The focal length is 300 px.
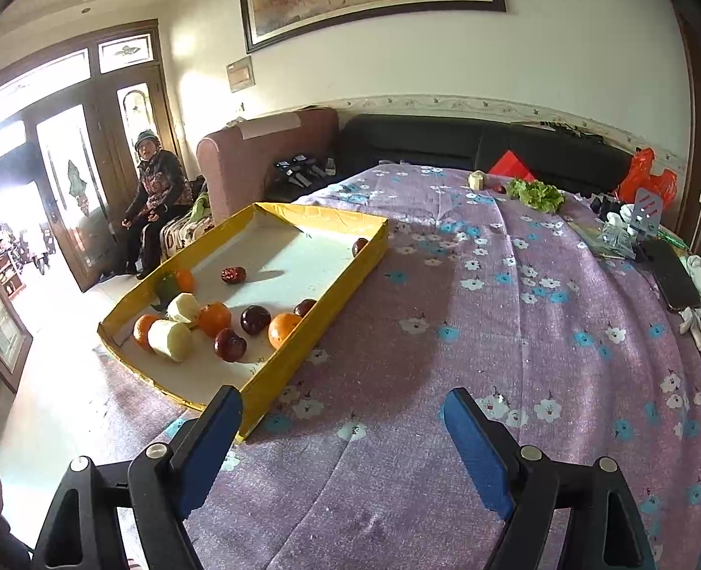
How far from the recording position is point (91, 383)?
0.219 metres

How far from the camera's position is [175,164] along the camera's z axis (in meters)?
1.867

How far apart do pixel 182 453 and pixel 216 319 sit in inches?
8.71

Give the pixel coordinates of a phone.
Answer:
(674,279)

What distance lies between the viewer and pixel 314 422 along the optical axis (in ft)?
0.653

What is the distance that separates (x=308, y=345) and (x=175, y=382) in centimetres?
13.1

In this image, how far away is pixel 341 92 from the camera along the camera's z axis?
68.62 inches

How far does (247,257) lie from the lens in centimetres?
40.0

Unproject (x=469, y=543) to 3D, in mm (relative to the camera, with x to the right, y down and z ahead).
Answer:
(71, 147, 115)

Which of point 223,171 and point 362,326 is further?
point 223,171

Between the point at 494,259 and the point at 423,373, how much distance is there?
207mm

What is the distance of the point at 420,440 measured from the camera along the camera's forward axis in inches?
7.10

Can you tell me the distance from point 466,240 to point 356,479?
1.123ft

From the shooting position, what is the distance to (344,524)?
134 millimetres

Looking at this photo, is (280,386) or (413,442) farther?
(280,386)

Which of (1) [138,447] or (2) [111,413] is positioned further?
(2) [111,413]

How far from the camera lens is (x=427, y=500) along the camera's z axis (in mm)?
144

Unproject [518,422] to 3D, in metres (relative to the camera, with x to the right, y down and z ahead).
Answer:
(0.125, 0.098, 0.179)

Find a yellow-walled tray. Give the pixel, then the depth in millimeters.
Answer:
(323,321), 265 millimeters
